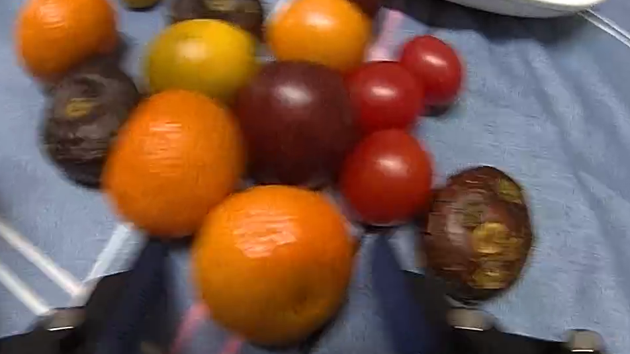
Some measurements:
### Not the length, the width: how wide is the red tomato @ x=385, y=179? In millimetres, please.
About 28 millimetres.

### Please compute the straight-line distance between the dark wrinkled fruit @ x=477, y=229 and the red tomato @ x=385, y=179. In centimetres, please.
It comes to 3.2 centimetres.

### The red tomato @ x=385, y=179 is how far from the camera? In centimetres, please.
Approximately 11.6 centimetres.

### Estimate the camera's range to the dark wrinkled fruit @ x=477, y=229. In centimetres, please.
10.7 centimetres or so.

